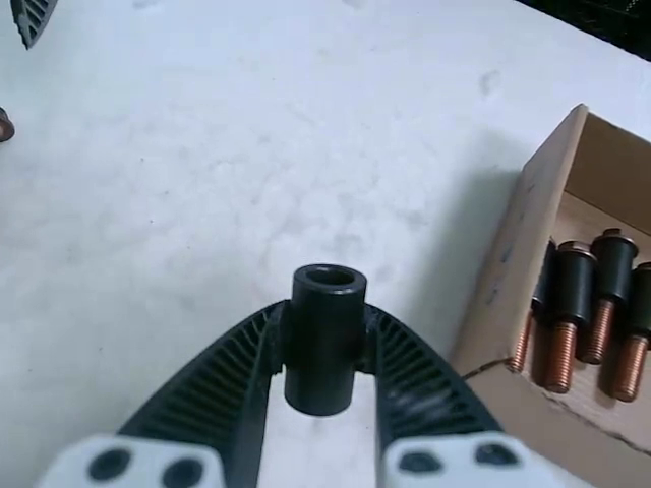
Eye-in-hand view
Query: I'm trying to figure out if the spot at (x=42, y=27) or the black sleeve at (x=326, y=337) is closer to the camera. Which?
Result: the black sleeve at (x=326, y=337)
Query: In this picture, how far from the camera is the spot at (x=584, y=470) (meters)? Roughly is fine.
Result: 0.17 m
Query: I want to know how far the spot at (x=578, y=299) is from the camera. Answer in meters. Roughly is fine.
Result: 0.20 m
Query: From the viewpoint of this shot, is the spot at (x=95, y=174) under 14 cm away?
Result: no
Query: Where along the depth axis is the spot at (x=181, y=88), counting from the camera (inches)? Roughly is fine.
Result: 10 in
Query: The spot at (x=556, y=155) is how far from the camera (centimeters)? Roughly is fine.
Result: 22 cm
